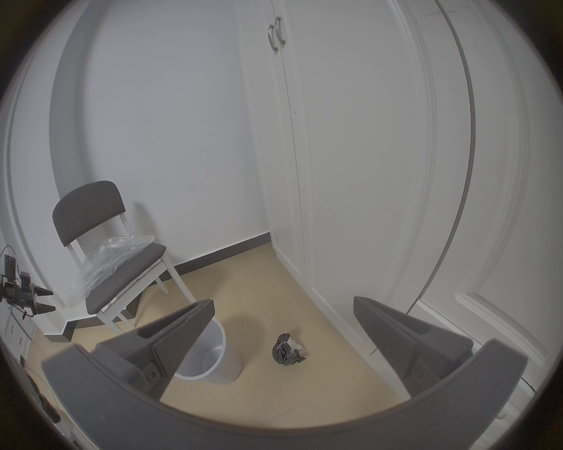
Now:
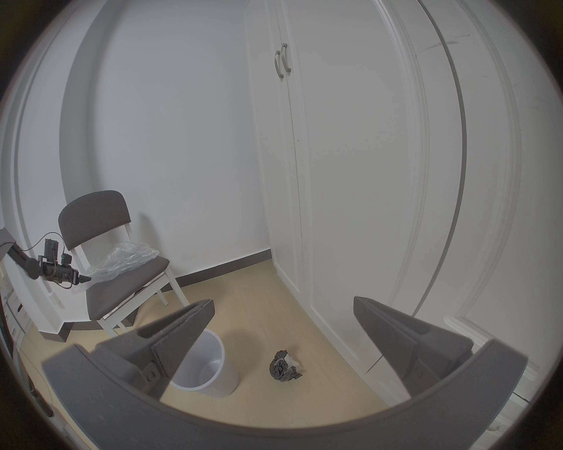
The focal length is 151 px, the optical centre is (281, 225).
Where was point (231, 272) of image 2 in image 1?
[230, 257]
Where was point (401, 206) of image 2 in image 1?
[409, 174]
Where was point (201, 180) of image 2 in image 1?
[195, 164]
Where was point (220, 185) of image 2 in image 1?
[215, 167]
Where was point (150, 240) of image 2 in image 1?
[147, 229]
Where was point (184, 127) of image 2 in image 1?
[176, 111]
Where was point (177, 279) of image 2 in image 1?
[175, 267]
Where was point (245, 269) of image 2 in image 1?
[244, 253]
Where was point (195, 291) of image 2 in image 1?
[194, 278]
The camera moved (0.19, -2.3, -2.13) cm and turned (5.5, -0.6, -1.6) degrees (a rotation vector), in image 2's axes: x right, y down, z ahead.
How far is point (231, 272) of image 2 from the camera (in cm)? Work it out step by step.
Match in image 1: (230, 257)
Lens distortion: small
Corrected for the turn = (230, 257) rotated by (-5.5, 0.6, 1.6) degrees = (229, 271)
Disparity in x = 229 - 231 = -2 px, too small to triangulate
Depth ≈ 111.2 cm
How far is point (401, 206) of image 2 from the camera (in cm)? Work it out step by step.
Match in image 1: (409, 174)
Lens distortion: too large to triangulate
Depth ≈ 19.6 cm
